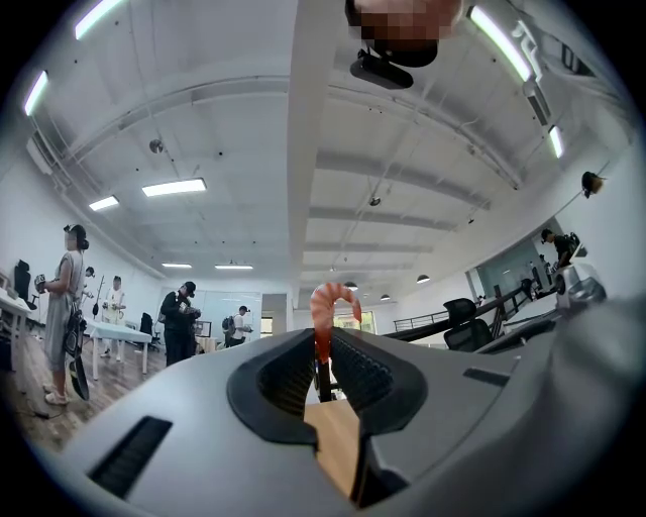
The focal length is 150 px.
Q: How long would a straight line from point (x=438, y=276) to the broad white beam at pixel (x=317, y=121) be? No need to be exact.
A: approximately 6.8 m
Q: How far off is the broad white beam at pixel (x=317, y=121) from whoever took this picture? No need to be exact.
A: approximately 0.7 m
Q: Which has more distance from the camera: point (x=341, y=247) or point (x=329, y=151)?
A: point (x=341, y=247)
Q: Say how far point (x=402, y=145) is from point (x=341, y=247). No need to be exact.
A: approximately 3.4 m
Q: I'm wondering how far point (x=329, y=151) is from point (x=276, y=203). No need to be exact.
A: approximately 1.6 m
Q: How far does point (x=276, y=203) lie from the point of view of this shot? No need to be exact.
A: approximately 3.2 m
